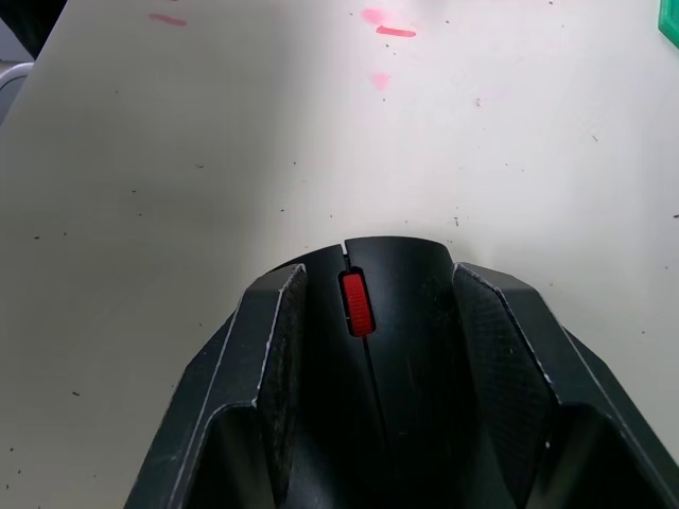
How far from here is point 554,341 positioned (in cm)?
6.2

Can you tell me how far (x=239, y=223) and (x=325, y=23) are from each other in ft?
0.28

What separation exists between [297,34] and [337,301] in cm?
11.4

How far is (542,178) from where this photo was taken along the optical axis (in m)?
0.13

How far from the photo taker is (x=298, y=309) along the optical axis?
0.297ft

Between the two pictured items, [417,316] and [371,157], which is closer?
[417,316]

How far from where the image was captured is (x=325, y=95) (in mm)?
149

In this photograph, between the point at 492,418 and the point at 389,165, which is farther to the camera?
the point at 389,165

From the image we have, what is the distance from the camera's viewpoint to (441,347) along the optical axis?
0.304 feet

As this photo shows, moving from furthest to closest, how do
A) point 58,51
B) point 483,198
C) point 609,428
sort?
1. point 58,51
2. point 483,198
3. point 609,428

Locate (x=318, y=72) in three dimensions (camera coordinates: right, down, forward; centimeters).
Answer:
(-0.8, -6.6, 15.2)

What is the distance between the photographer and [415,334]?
9.3cm

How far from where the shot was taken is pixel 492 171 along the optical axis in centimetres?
13.6

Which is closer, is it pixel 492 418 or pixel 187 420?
pixel 187 420

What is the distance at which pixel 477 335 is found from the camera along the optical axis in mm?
85

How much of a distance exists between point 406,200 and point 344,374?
0.07 meters

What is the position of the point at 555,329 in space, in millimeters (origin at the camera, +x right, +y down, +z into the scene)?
(34, 12, 64)

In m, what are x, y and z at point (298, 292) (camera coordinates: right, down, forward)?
(-0.009, 0.009, 0.092)

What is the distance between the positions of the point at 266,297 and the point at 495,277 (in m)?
0.04

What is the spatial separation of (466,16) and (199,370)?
0.522 ft

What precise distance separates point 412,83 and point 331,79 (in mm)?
29

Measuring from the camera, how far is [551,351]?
0.06 meters

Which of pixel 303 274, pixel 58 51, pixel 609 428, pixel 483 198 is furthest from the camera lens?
pixel 58 51
